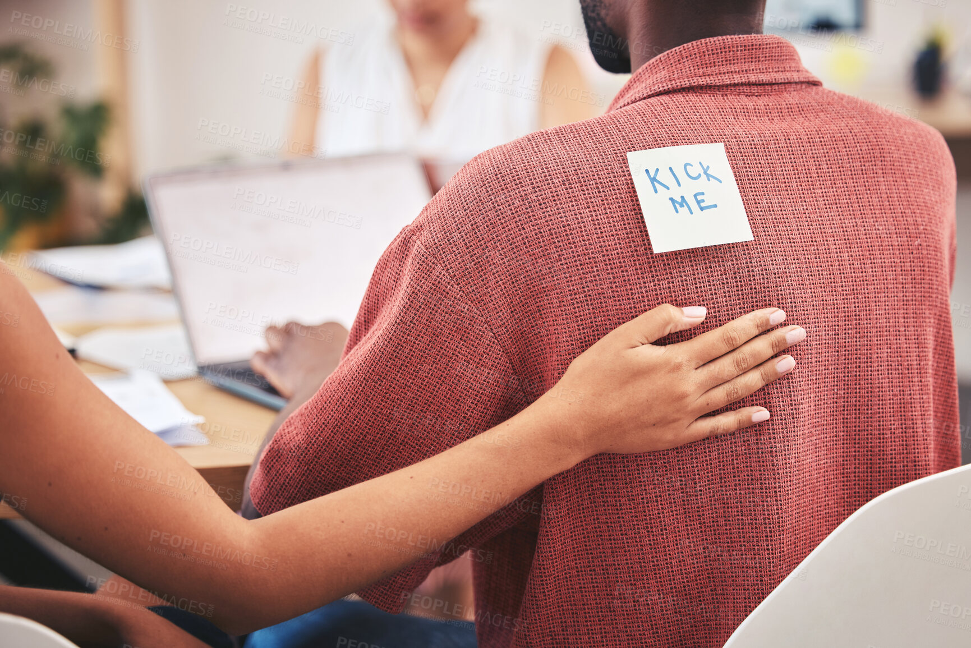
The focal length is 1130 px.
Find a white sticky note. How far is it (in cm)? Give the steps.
Position in the image: (689, 196)
Opposite edges: (631, 151), (750, 240)
Apparent size = √((750 - 631)² + (240 - 151)²) = 149 px
True size ≈ 10.0 cm
Depth = focal length · true size / apparent size = 1130 · 10.0 / 149 = 75.8 cm
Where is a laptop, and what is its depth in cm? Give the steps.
Position in the image: (276, 249)
Opposite edges: (179, 306), (419, 164)
Apparent size = √((419 - 179)² + (306 - 164)²) = 279 px
True size ≈ 31.0 cm
Depth = focal length · true size / apparent size = 1130 · 31.0 / 279 = 125.6 cm
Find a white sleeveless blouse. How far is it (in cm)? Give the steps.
Position in the image: (458, 106)
Opposite edges: (321, 108), (541, 84)
Apparent size = √((541 - 321)² + (108 - 84)²) = 221 px
True size ≈ 42.1 cm
Depth = focal length · true size / apparent size = 1130 · 42.1 / 221 = 215.3 cm
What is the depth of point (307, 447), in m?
0.788
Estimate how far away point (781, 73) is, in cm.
81.6
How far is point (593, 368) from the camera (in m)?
0.748
